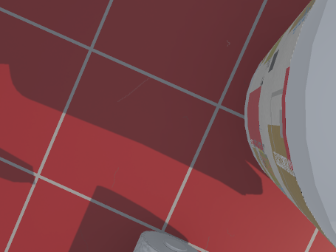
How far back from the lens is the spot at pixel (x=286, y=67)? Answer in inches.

about 3.0 in

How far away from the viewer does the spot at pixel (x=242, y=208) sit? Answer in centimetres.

about 17.1 cm

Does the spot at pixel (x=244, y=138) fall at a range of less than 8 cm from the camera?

no

